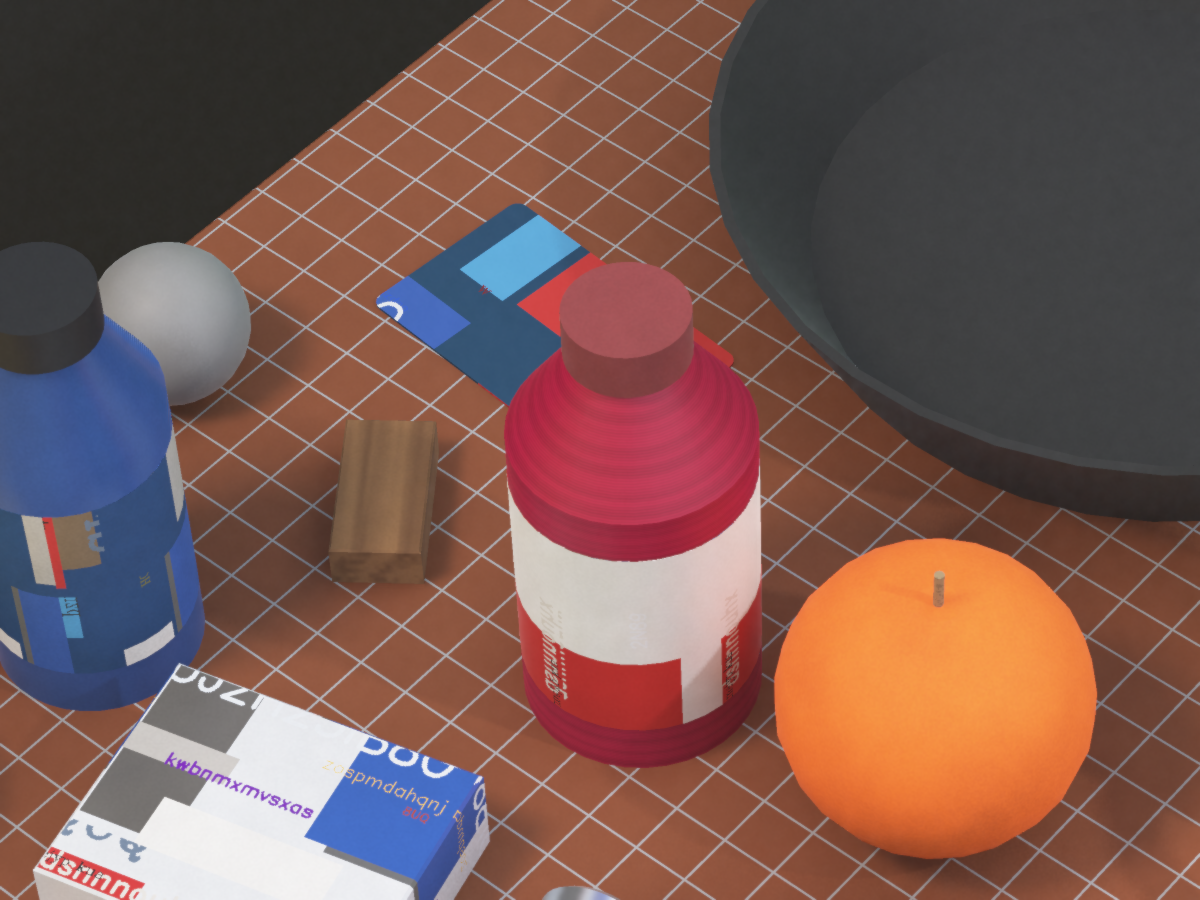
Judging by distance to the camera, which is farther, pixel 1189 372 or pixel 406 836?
pixel 1189 372

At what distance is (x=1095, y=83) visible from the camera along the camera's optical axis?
115.4 centimetres

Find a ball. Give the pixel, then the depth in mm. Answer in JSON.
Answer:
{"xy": [181, 314], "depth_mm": 1060}

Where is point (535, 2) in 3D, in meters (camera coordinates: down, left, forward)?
(-0.129, 0.019, 1.191)

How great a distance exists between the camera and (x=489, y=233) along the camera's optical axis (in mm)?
1128

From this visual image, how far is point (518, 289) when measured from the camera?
1113 millimetres

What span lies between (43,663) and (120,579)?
37 mm

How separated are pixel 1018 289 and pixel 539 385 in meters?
0.200

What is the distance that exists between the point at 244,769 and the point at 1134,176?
31.5 centimetres

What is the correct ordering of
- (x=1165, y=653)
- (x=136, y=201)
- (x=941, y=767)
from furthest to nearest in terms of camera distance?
(x=136, y=201) > (x=1165, y=653) > (x=941, y=767)

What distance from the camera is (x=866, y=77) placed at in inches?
45.23

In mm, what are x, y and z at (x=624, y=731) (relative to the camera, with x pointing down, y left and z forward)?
(68, -6, 994)

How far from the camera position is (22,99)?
1396 mm

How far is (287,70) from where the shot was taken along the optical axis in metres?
1.510

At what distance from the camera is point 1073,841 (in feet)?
3.233

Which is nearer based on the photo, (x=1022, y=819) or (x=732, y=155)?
(x=1022, y=819)

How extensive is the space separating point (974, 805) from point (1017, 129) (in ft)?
0.867

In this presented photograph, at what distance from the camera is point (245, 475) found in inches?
42.25
